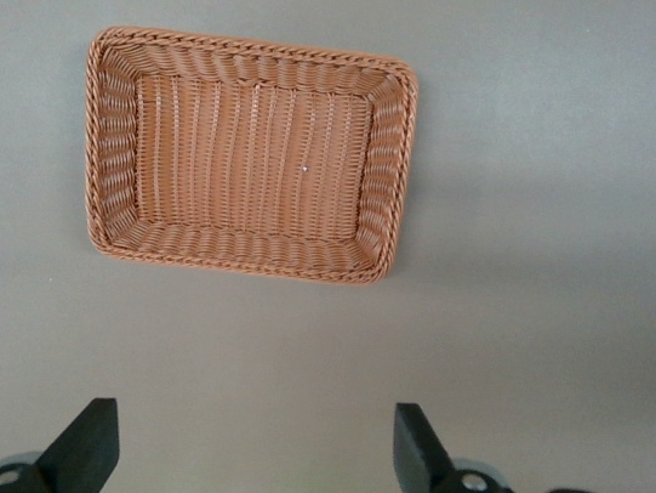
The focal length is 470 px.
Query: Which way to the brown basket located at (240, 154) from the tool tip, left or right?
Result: left
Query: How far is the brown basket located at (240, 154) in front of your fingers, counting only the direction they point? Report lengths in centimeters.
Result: ~40.9 cm
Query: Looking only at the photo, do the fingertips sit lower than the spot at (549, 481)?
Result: no
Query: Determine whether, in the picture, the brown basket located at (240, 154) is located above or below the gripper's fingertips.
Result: above
